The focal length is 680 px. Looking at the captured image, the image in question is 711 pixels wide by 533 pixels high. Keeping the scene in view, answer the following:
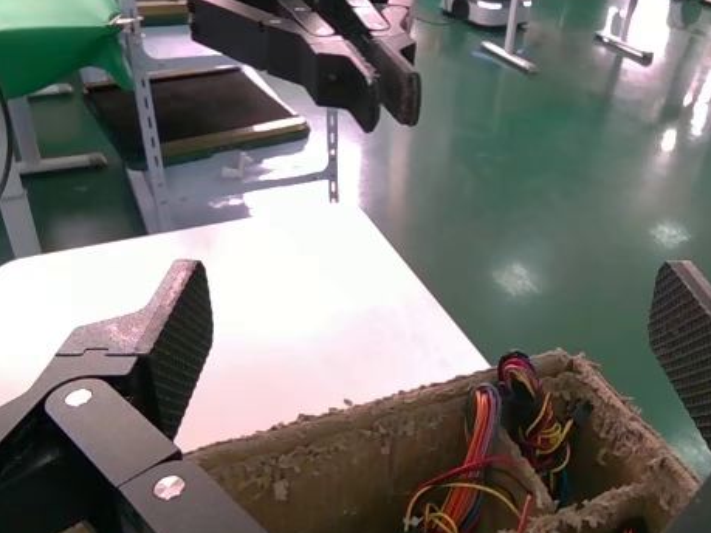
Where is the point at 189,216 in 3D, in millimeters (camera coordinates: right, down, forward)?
(-390, -121, 1618)

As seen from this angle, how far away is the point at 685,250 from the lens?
1.858 meters

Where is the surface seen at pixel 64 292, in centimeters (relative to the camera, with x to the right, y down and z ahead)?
(-38.3, 3.3, 91.0)

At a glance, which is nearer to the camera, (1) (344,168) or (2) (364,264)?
(2) (364,264)

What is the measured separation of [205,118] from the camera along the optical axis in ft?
5.921

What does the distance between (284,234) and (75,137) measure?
67.50 inches

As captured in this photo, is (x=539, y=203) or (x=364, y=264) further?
(x=539, y=203)

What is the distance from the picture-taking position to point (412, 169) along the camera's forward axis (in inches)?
88.45

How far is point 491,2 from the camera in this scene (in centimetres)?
325.2

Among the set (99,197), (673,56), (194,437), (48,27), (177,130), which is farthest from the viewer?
(673,56)

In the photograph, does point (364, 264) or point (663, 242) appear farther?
point (663, 242)

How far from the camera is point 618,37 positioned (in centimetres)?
330.6

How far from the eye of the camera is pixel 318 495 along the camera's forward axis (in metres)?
0.435

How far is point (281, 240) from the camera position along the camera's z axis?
1.000 metres

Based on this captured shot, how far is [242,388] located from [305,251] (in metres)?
0.267

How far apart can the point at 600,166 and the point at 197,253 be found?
1.691 meters

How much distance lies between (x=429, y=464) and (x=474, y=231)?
152.9 centimetres

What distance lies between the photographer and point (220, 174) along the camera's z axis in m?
1.637

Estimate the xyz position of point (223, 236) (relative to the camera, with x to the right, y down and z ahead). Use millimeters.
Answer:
(-194, -46, 1012)

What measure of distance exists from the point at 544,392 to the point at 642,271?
58.73 inches

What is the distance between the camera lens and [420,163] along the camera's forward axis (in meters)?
2.287

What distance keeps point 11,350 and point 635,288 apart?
1441 millimetres

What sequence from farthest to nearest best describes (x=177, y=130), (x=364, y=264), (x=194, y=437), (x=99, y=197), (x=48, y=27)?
(x=99, y=197)
(x=177, y=130)
(x=48, y=27)
(x=364, y=264)
(x=194, y=437)
